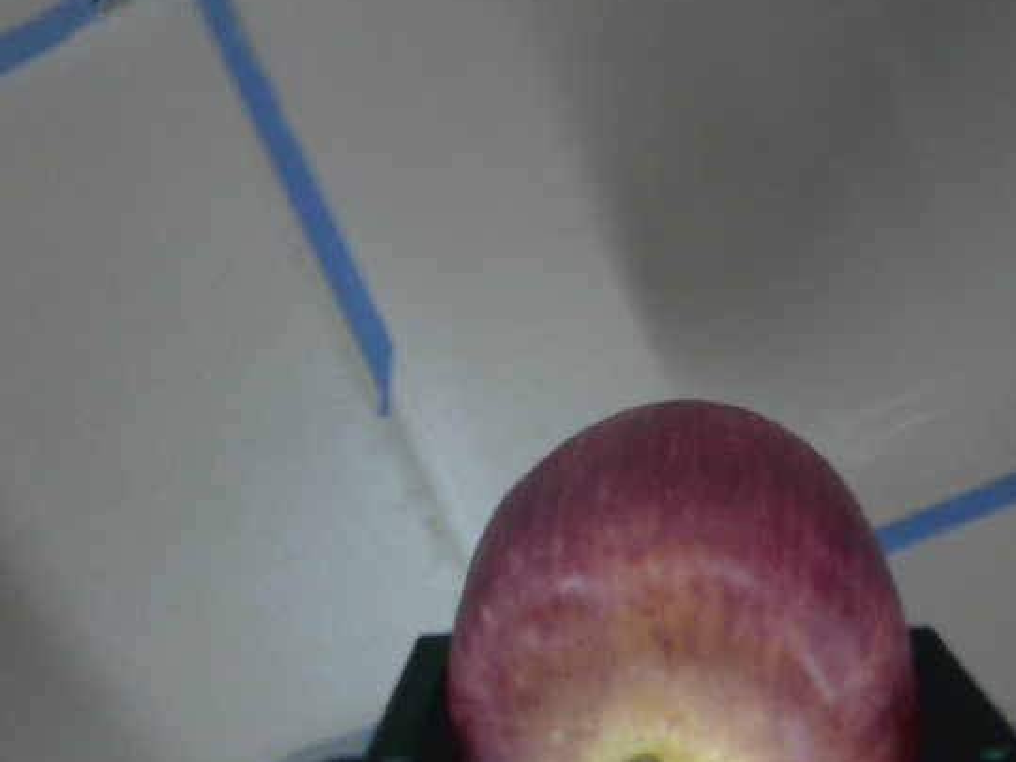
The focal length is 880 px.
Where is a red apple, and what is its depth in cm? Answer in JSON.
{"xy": [681, 630], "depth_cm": 13.2}
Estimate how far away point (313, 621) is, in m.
0.28
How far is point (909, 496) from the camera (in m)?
0.27
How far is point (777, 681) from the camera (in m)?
0.13
